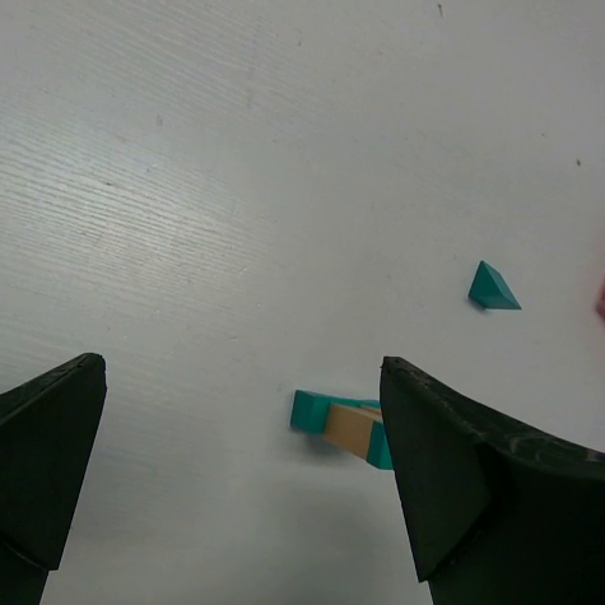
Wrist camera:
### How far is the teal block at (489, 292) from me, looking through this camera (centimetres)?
About 40.5cm

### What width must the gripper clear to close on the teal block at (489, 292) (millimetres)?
About 27mm

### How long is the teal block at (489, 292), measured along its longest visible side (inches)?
About 1.7in

